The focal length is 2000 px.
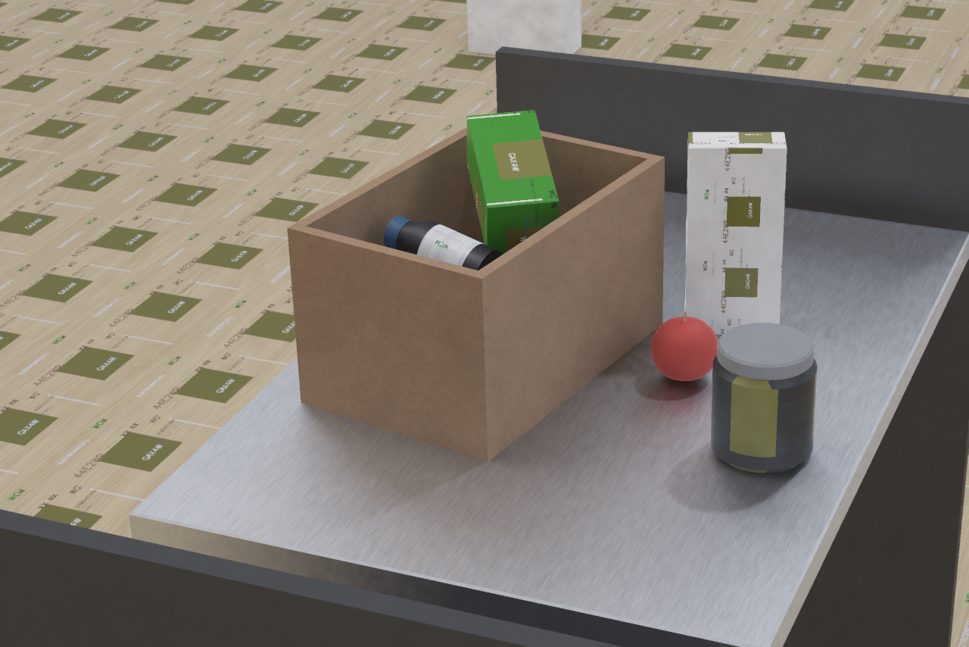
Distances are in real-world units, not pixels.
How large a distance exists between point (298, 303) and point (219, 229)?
2343 millimetres

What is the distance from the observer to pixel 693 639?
1.456 meters

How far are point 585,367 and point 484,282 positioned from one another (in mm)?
214

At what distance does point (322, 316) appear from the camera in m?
1.724

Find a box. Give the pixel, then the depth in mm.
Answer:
(509, 177), 1764 mm

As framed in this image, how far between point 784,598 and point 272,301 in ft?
7.674

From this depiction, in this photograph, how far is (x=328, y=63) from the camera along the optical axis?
4929 millimetres

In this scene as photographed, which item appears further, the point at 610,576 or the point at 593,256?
the point at 593,256

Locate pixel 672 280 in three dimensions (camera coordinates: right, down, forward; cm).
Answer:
(18.7, -4.2, 198.6)

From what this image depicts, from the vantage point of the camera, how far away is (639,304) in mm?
1851

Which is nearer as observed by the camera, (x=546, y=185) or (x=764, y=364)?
(x=764, y=364)

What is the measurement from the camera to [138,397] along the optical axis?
3.413m

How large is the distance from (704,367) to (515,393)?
0.618 feet

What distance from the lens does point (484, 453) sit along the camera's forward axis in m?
1.680

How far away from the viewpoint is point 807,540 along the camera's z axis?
1560 millimetres

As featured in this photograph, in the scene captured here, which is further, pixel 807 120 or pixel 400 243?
pixel 807 120

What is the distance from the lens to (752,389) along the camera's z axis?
161.4 centimetres

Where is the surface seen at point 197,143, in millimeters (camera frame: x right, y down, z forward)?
(-640, -401, 4468)
